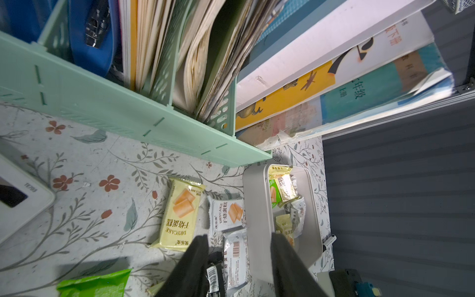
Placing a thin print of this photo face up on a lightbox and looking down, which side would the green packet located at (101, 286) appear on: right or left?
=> left
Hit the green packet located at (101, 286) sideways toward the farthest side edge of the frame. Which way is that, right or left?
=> right
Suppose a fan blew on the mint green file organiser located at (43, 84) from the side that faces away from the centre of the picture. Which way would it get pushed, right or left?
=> right
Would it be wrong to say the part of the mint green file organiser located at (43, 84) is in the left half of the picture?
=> no
